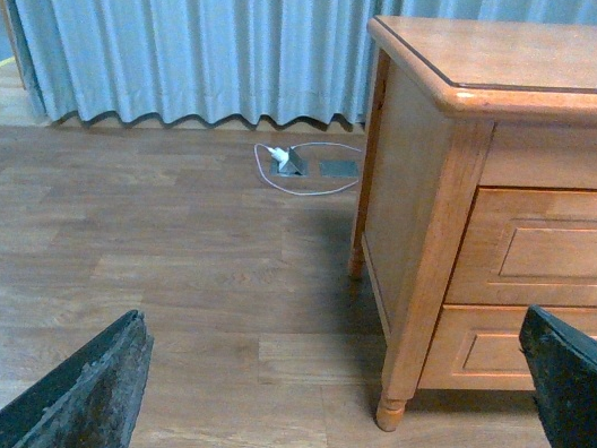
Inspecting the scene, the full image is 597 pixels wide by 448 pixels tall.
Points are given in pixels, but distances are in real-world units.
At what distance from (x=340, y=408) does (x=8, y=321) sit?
2.107 feet

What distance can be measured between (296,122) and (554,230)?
4.652 ft

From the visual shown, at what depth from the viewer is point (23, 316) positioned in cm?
84.9

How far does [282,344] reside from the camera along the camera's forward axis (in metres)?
0.818

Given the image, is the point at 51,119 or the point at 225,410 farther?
the point at 51,119

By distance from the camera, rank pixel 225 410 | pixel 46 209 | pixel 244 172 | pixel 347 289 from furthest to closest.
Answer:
pixel 244 172, pixel 46 209, pixel 347 289, pixel 225 410

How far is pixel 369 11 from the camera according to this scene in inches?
60.61

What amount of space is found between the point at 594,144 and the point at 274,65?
53.32 inches

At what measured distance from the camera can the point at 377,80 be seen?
70.4 centimetres

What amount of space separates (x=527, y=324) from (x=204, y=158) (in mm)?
1451

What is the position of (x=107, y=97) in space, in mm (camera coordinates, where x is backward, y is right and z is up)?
(-1644, -700, 462)

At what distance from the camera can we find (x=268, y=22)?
1.540 m

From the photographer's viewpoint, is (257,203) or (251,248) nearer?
(251,248)

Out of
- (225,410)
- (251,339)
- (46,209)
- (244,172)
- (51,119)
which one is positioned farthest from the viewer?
(51,119)

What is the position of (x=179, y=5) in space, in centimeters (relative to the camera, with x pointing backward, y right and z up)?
(-148.9, -39.3, 71.9)

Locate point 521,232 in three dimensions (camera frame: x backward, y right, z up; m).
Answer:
(-0.466, 0.228, -0.009)

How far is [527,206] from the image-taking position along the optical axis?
450mm

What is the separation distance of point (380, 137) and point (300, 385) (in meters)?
0.428

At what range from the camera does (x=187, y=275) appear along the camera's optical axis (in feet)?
3.193

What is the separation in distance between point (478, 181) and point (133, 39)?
1.458 meters

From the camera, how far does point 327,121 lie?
175.9 cm

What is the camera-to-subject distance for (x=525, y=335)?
10.1cm

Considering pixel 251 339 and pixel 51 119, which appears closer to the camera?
pixel 251 339
